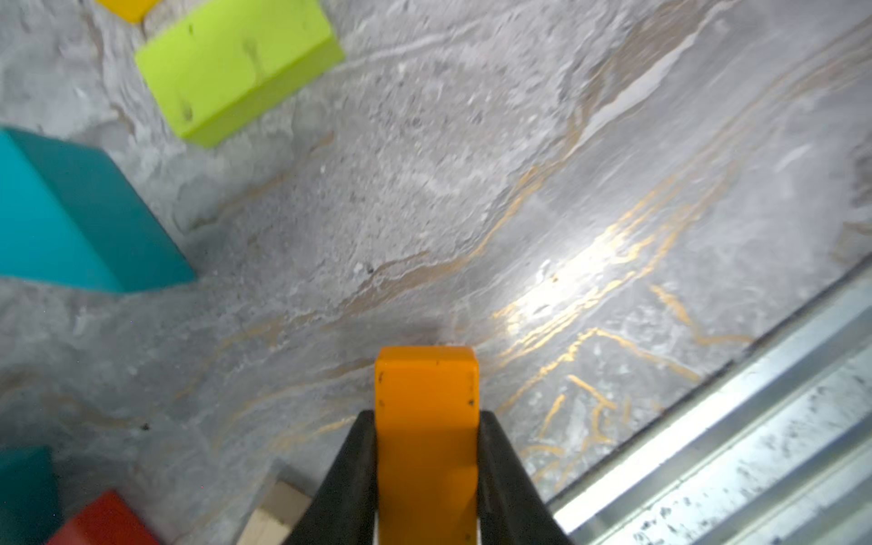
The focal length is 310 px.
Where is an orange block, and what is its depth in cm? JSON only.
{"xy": [425, 377], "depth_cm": 8.0}
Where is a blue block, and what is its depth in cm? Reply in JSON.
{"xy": [83, 235], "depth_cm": 9.2}
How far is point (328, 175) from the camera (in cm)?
11.4
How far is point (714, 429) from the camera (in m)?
0.113
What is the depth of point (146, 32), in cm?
11.3
